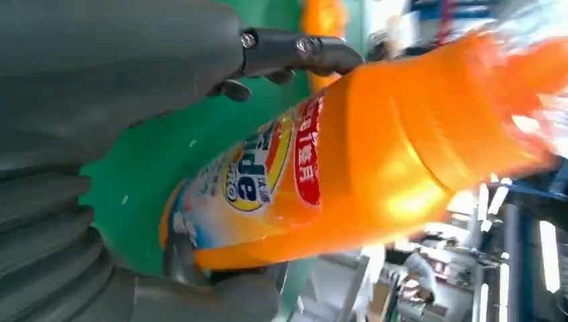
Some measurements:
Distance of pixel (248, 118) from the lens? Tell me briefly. Around 389 millimeters.
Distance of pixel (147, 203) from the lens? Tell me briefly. Around 274 millimeters.
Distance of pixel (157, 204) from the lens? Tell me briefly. Around 285 millimeters.
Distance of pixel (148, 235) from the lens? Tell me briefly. Around 280 millimeters.
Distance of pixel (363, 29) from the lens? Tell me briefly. Around 696 millimeters.
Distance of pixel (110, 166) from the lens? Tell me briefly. Around 240 millimeters.
